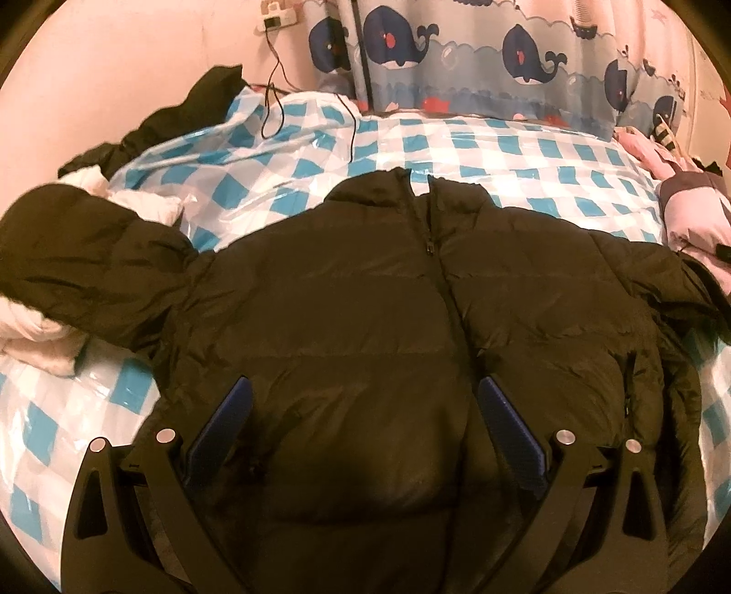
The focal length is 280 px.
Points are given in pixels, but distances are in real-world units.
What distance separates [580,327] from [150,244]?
407 mm

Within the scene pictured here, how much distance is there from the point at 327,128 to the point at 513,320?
22.01 inches

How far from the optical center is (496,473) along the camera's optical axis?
0.390 ft

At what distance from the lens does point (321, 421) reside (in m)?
0.15

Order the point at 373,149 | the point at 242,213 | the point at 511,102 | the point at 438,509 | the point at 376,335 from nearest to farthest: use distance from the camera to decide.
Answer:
the point at 438,509
the point at 376,335
the point at 242,213
the point at 373,149
the point at 511,102

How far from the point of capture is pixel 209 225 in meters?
0.38

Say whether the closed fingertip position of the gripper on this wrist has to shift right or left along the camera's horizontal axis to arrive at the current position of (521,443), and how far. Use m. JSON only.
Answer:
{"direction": "right", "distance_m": 0.049}

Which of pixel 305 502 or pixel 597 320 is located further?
pixel 597 320

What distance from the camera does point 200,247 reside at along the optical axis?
0.36 meters

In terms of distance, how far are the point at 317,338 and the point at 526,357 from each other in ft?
0.49

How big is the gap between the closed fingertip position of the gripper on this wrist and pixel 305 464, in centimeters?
6.6

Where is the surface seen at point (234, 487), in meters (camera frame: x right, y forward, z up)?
(-0.079, 0.130, -0.116)

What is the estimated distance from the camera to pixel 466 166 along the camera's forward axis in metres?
0.50

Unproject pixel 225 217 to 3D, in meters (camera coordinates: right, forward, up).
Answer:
(-0.223, 0.401, 0.129)

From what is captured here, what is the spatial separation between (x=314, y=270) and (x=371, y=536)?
21.9 cm

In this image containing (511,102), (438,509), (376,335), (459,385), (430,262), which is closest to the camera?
(438,509)

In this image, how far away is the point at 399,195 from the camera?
1.110 ft

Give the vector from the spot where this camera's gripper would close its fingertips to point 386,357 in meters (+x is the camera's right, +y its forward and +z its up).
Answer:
(0.015, 0.054, -0.005)

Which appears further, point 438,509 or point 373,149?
point 373,149

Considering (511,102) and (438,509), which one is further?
(511,102)

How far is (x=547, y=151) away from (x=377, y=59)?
562mm

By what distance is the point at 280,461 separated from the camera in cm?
13.7

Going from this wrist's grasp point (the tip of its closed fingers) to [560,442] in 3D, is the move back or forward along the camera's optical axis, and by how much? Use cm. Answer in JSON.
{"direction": "back", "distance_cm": 7.2}

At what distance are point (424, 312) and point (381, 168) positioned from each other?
404 millimetres

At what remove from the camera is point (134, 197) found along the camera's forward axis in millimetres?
291

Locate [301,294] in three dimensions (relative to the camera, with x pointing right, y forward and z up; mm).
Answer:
(-52, 235, 3)

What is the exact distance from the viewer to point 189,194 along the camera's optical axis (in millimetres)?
358
